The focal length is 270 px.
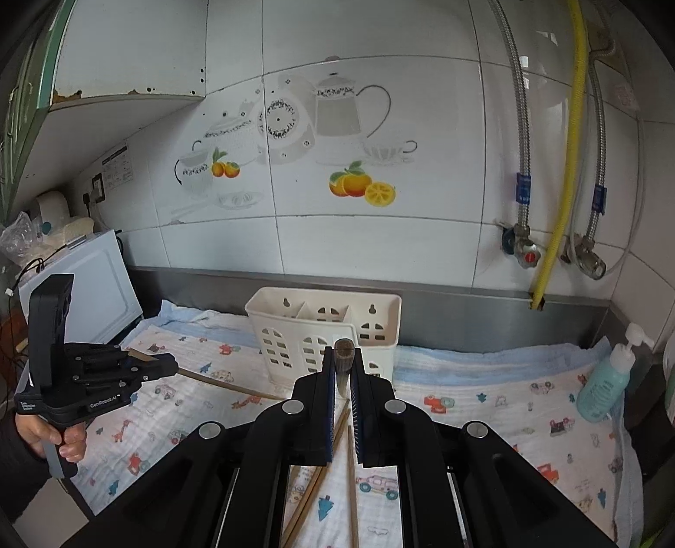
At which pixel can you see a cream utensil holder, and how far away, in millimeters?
(321, 336), 306 millimeters

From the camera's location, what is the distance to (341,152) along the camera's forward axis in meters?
0.366

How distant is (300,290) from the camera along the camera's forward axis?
1.195 ft

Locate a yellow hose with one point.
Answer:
(564, 188)

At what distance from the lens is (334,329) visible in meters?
0.297

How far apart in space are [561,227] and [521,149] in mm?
132

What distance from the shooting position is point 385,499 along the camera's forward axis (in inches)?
8.34

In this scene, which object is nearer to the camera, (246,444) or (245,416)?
(246,444)

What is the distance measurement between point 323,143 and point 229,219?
22.8 cm

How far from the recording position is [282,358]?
352 mm

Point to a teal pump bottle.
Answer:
(604, 384)

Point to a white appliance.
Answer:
[87,279]

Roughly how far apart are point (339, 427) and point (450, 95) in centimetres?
47.5

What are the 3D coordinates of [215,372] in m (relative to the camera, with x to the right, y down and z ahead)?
(-0.212, 0.168, 0.407)

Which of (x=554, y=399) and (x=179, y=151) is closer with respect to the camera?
(x=554, y=399)

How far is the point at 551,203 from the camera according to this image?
299 millimetres

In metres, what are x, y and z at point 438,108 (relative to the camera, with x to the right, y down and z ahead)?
(0.138, -0.231, 0.299)

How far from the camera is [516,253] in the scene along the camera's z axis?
30.1cm

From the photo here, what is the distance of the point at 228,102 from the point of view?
365 mm

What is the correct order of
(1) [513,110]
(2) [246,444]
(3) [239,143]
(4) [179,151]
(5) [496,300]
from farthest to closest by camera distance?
1. (4) [179,151]
2. (3) [239,143]
3. (5) [496,300]
4. (1) [513,110]
5. (2) [246,444]

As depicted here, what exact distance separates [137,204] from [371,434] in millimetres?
717
